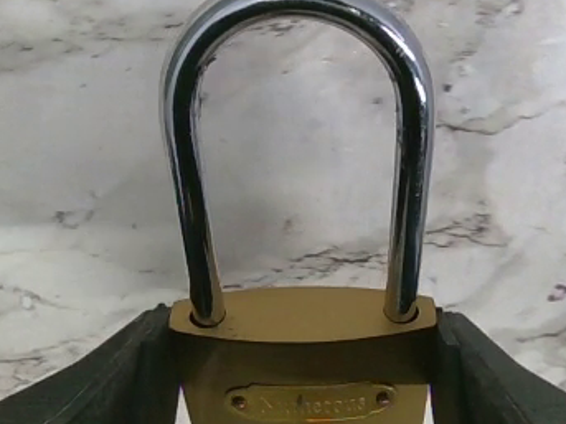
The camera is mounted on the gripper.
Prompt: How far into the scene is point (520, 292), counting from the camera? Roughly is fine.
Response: Depth: 23 centimetres.

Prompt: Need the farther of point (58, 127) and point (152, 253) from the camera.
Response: Point (152, 253) is further away.

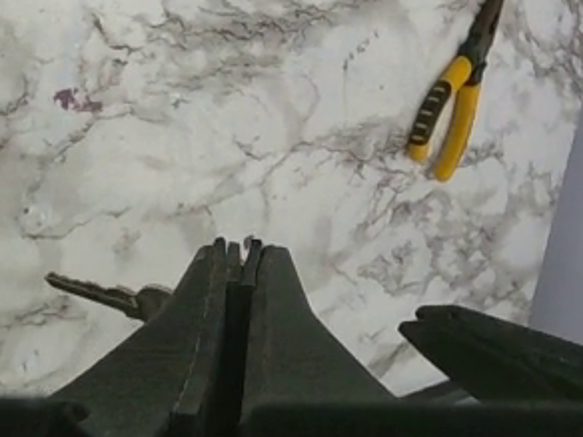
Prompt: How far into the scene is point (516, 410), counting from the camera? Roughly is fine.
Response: Depth: 3 centimetres.

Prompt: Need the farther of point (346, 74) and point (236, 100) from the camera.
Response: Point (346, 74) is further away.

